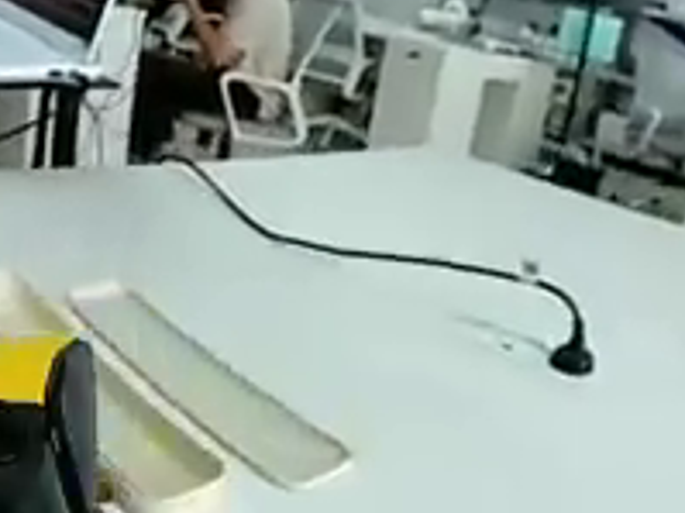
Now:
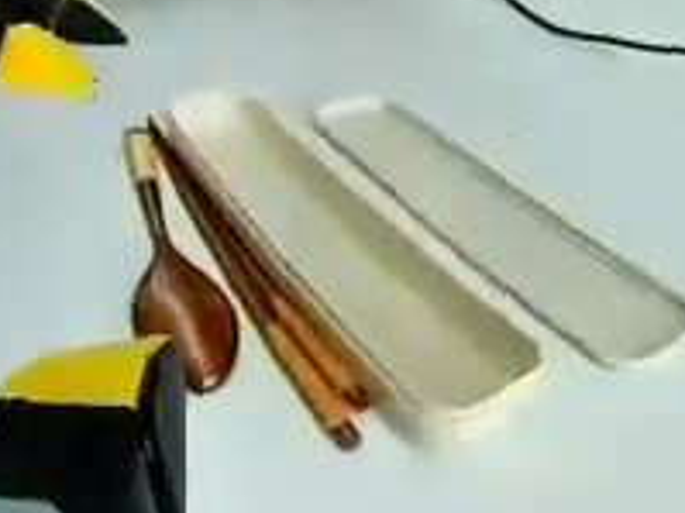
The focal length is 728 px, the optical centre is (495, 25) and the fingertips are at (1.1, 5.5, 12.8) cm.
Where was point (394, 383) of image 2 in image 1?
[127, 483]
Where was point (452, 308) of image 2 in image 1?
[167, 438]
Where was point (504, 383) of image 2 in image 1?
[197, 486]
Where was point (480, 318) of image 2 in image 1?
[185, 445]
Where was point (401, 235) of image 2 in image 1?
[131, 388]
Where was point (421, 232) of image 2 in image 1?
[148, 388]
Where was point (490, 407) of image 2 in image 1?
[190, 501]
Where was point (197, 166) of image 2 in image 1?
out of view
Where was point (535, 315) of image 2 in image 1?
[226, 446]
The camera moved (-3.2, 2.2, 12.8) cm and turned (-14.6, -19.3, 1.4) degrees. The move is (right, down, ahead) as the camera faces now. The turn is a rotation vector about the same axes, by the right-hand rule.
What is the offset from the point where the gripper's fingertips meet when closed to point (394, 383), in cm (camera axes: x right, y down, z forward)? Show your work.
In image 1: (127, 483)
Lens distortion: too large to triangulate
Depth ≈ 21.5 cm
Right of the camera ≈ -3.3 cm
Down from the camera ≈ 11.7 cm
Offset = (right, down, depth) - fingertips = (-3.3, 11.7, 21.5) - (1.1, 5.5, 12.8) = (-4.4, 6.2, 8.7) cm
If I closed now, would that point be between the fingertips? no
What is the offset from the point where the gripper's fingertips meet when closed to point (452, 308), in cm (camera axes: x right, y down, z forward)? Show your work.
In image 1: (167, 438)
Lens distortion: too large to triangulate
Depth ≈ 26.8 cm
Right of the camera ≈ -1.7 cm
Down from the camera ≈ 11.0 cm
Offset = (right, down, depth) - fingertips = (-1.7, 11.0, 26.8) - (1.1, 5.5, 12.8) = (-2.8, 5.5, 14.0) cm
If I closed now, would that point be between the fingertips? no
